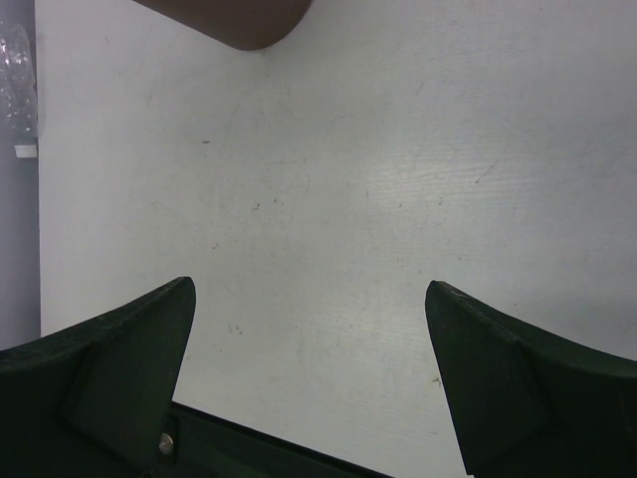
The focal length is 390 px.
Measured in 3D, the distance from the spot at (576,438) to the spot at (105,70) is 684 mm.
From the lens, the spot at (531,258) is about 319 mm away.
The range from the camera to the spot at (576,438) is 64 mm.
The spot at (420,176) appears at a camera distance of 360 mm.
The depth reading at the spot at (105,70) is 575 mm.
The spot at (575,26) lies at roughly 299 mm from the camera.
